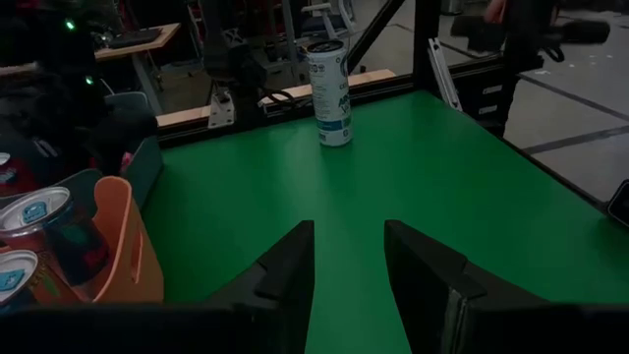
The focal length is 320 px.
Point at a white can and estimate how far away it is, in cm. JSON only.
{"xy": [326, 52], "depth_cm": 44.6}
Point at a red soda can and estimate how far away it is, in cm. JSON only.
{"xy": [46, 227], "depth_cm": 23.9}
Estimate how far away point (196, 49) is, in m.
3.499
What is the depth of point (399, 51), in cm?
320.3
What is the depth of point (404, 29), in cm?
375.1
